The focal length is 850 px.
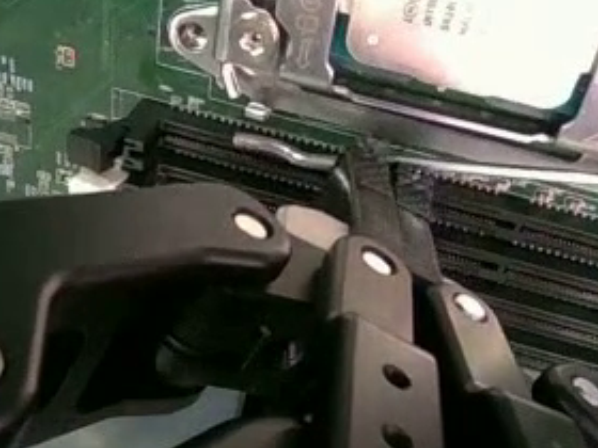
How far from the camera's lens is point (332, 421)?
81 millimetres

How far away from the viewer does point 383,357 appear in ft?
0.31

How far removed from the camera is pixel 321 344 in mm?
99

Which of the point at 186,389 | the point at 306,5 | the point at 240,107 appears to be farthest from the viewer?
the point at 240,107

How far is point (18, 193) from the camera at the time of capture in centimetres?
18.8

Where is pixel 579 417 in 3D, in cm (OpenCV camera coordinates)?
(3.7, 2.6, 11.1)

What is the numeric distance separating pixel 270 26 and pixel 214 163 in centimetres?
3.1

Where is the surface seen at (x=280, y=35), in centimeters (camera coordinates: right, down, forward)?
(-0.3, -3.2, 14.7)

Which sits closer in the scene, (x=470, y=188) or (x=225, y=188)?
(x=225, y=188)

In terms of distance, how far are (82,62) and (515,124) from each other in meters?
0.08

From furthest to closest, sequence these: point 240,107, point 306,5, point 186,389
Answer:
point 240,107 → point 306,5 → point 186,389

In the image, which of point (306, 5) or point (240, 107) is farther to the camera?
point (240, 107)

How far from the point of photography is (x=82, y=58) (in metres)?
0.17

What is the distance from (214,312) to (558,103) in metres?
0.07

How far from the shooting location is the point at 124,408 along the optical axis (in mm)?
103

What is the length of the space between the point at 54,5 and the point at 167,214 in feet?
0.24

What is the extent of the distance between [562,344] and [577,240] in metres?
0.03

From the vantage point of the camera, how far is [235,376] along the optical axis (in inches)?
4.29

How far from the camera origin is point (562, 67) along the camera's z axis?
0.447ft

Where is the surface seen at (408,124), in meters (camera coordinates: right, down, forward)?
(0.020, -0.018, 0.155)

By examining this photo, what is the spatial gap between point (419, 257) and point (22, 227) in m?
0.06

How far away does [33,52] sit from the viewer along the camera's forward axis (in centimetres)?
16.7
